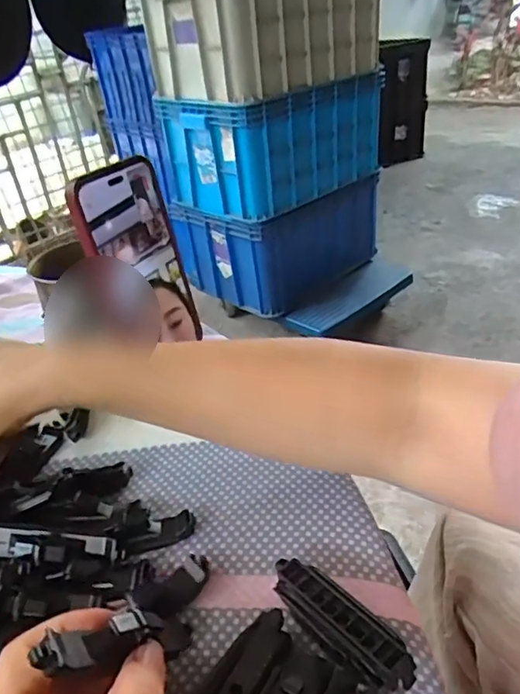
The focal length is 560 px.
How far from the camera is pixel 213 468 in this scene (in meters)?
0.36

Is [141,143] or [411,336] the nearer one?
[411,336]

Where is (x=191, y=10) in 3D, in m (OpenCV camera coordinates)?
(-0.175, -0.861, 1.475)

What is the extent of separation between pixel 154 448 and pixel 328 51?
1.56m

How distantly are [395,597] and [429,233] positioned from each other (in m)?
2.59

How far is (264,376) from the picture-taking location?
12.08 inches

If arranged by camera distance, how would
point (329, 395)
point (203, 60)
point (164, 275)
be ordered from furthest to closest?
point (203, 60), point (164, 275), point (329, 395)

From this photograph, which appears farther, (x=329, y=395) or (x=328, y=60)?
(x=328, y=60)

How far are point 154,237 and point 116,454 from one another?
16.6cm

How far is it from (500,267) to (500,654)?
2.24m

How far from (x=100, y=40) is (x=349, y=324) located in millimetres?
1519

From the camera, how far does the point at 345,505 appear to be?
1.068ft

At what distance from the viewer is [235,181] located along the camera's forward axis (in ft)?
5.28

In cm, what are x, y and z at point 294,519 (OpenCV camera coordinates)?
(2.0, 10.0, 32.1)

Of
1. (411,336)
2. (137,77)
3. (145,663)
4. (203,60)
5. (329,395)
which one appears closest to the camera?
(145,663)

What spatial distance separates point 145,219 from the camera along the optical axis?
427mm

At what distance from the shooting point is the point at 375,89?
1870 mm

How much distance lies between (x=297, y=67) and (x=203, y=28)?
11.32 inches

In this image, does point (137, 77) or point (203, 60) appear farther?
point (137, 77)

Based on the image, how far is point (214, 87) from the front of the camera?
1555mm

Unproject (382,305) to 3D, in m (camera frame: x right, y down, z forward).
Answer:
(0.454, -0.151, 2.081)

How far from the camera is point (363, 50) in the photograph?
68.52 inches

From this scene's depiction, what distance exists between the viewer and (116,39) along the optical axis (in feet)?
7.39
